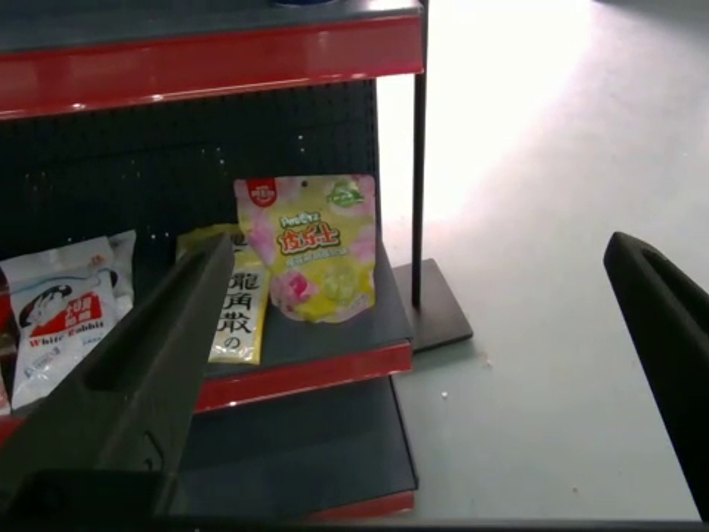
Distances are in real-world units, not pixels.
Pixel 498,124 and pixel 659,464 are 135.5 cm apart.
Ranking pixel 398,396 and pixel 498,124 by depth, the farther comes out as pixel 498,124.
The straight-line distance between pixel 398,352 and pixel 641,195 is 144.1 cm.
